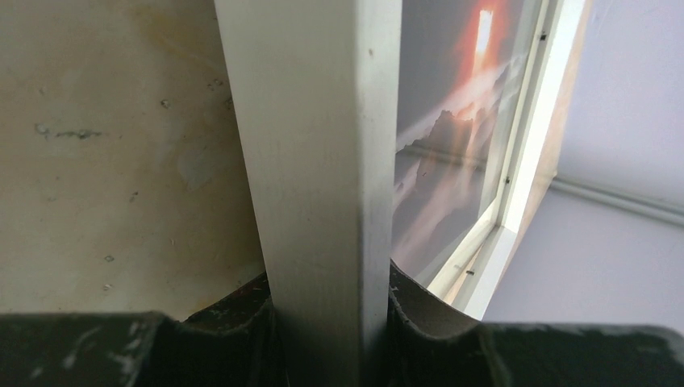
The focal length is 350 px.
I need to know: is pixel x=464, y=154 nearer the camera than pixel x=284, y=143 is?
no

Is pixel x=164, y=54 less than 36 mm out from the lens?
no

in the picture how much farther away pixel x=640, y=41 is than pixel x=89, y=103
360 mm

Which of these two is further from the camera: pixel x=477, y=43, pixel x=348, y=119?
pixel x=477, y=43

